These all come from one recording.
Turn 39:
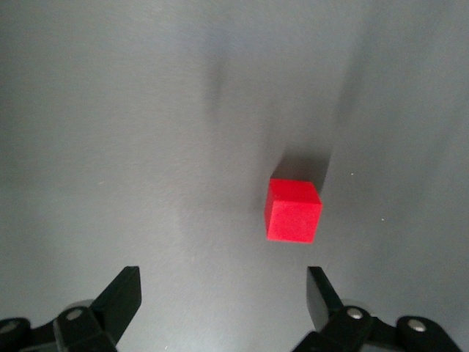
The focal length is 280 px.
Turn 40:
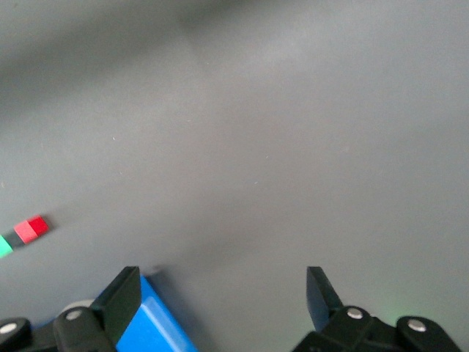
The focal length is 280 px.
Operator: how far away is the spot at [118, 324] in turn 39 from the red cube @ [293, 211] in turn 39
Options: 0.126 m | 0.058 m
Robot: 0.126 m
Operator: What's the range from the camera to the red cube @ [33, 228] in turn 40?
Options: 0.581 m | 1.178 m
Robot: 0.581 m
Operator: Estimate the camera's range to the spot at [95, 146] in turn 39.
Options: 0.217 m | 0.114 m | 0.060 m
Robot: 0.217 m
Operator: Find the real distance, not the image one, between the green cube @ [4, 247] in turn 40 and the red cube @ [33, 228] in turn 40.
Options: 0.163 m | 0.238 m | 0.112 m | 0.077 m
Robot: 0.112 m
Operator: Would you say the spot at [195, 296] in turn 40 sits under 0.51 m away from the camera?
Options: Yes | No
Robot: No
